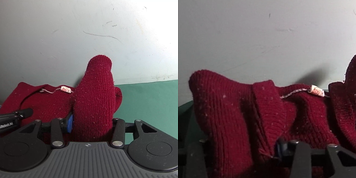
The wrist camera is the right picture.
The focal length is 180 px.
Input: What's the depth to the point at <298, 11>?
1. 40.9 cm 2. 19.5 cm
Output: 2
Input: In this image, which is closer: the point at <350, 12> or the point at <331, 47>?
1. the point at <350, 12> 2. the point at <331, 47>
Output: 1
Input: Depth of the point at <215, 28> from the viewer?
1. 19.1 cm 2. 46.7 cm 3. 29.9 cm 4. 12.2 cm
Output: 1
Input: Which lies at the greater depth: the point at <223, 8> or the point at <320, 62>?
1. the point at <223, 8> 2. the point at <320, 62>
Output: 2
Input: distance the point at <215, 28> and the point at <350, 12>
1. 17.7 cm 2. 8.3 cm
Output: 1
